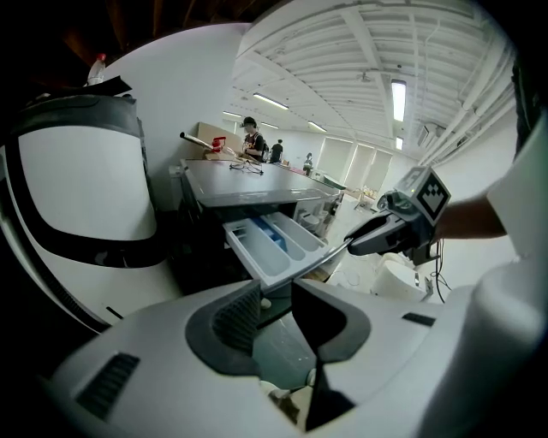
How far away from the viewer does the surface at (336, 232) sit, in cm?
Approx. 271 centimetres

Order the surface at (255, 115) and the surface at (248, 183) by distance to the camera: which is closest?
The surface at (248, 183)

How far does the surface at (261, 140) lie from the point of view of this shot, in cm?
Approx. 203 centimetres

Estimate the distance from the camera to the surface at (288, 103). (in cm)
Approx. 336 centimetres

